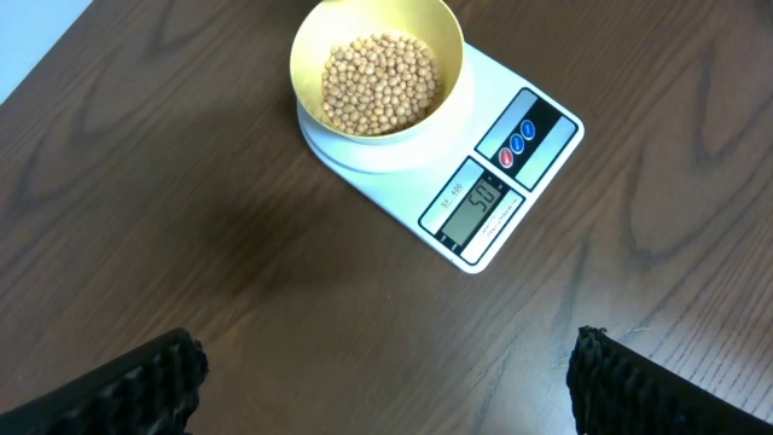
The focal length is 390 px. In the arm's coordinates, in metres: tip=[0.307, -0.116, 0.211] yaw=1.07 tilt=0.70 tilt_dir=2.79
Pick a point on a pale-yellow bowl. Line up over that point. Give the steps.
Pale-yellow bowl: pixel (342, 19)
Spot straight below the gripper: (422, 327)
Error right in the image ≈ -0.054 m
Error up in the image ≈ 0.221 m
Image right, in the arm's axes = (cos(yaw), sin(yaw)) = (cos(1.07), sin(1.07)) = (0.480, 0.877)
Image up, in the arm's axes = (-sin(yaw), cos(yaw)) = (-0.877, 0.480)
Move = error right · image right + error up · image up = -0.054 · (0.480, 0.877) + 0.221 · (-0.877, 0.480) = (-0.220, 0.059) m
Goal = tip + move = (0.307, -0.116) + (-0.220, 0.059) = (0.087, -0.057) m
Length of the move = √((-0.220)² + 0.059²) = 0.228 m
Lined up to begin with (within 0.02 m)? 0.228 ≥ 0.02, so no
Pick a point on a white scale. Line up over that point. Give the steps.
White scale: pixel (457, 180)
Spot straight below the gripper: (422, 327)
Error right in the image ≈ 0.029 m
Error up in the image ≈ 0.110 m
Image right, in the arm's axes = (cos(yaw), sin(yaw)) = (cos(1.07), sin(1.07)) = (0.480, 0.877)
Image up, in the arm's axes = (-sin(yaw), cos(yaw)) = (-0.877, 0.480)
Move = error right · image right + error up · image up = 0.029 · (0.480, 0.877) + 0.110 · (-0.877, 0.480) = (-0.083, 0.078) m
Goal = tip + move = (0.307, -0.116) + (-0.083, 0.078) = (0.224, -0.038) m
Length of the move = √((-0.083)² + 0.078²) = 0.114 m
Lined up to begin with (within 0.02 m)? 0.114 ≥ 0.02, so no
